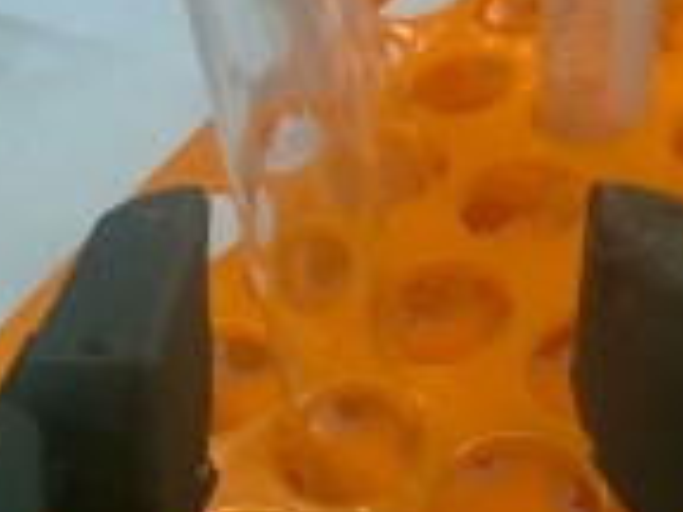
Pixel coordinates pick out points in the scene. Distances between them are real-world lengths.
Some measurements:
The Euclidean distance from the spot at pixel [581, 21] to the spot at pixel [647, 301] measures 68 millimeters.
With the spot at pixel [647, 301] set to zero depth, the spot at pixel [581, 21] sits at 58 millimeters.
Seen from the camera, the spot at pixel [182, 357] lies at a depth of 83 millimeters.
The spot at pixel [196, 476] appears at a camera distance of 88 millimeters.
